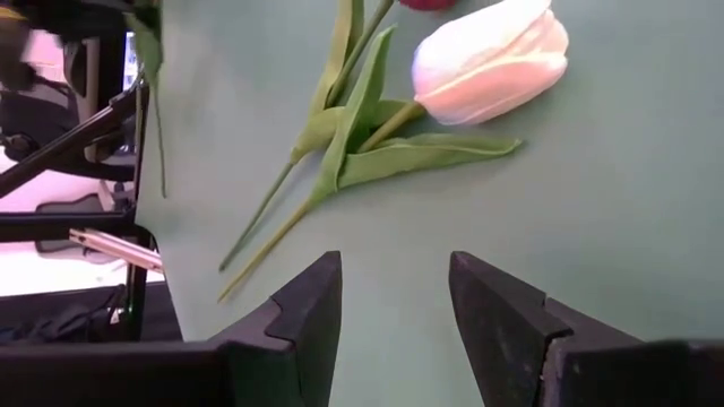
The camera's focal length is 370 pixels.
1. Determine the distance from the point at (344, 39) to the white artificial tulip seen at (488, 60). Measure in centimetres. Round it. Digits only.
9
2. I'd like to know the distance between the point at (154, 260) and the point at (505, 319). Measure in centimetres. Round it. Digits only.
61
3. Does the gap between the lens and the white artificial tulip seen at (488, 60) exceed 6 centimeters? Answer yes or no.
yes
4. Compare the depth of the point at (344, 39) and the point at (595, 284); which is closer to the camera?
point at (595, 284)
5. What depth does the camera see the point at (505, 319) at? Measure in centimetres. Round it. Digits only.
7
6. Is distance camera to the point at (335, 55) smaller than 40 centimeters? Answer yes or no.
yes
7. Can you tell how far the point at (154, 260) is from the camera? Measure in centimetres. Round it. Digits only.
56
